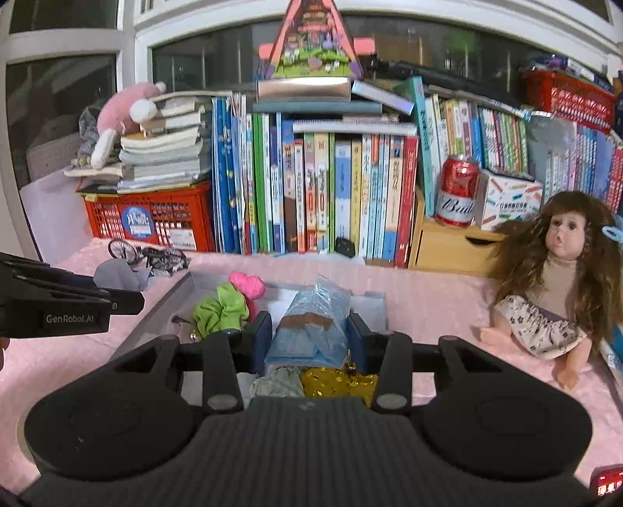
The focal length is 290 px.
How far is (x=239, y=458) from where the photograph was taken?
40 mm

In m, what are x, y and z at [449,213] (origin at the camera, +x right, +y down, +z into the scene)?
(0.231, -0.057, 0.433)

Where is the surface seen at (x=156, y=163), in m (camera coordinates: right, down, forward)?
(-0.284, -0.160, 0.478)

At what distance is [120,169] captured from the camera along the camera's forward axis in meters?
0.46

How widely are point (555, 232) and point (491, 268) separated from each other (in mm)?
178

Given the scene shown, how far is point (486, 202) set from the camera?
0.42 meters

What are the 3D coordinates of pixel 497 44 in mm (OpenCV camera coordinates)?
(464, -497, 461)

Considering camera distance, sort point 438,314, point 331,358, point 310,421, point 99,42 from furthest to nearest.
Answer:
point 99,42 > point 438,314 > point 331,358 > point 310,421

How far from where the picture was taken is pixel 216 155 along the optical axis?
1.575 feet

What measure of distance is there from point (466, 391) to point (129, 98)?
0.66m

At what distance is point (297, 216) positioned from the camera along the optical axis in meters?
0.54

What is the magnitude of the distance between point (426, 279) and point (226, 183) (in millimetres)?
393

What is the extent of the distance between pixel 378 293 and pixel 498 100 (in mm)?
411

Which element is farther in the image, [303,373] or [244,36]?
[244,36]

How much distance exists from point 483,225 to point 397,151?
19.8 centimetres

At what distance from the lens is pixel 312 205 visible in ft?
1.73

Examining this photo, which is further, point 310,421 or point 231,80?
point 231,80

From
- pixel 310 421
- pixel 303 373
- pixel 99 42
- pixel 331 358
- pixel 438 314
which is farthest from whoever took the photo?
pixel 99 42

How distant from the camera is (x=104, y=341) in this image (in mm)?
326

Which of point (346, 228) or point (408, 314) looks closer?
point (408, 314)

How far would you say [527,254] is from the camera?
0.33 m

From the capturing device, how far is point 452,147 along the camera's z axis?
0.45 meters

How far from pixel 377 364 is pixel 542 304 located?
0.37 meters
